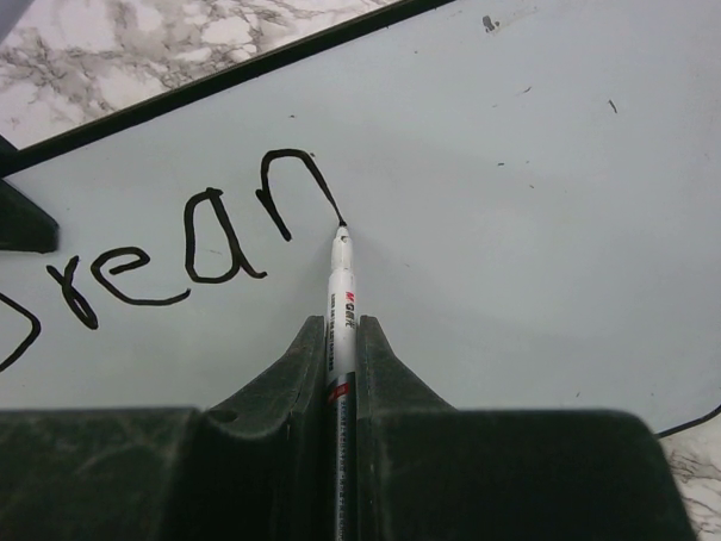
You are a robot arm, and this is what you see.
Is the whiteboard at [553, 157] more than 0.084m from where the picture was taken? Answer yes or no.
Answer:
yes
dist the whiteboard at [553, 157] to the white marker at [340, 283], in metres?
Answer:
0.106m
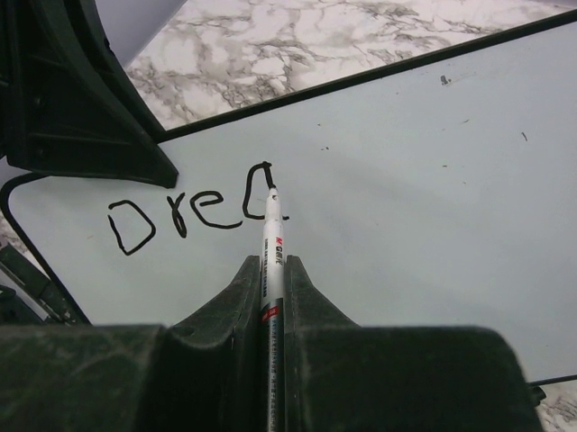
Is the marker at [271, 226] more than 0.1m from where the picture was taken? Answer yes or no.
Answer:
yes
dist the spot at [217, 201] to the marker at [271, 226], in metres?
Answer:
0.085m
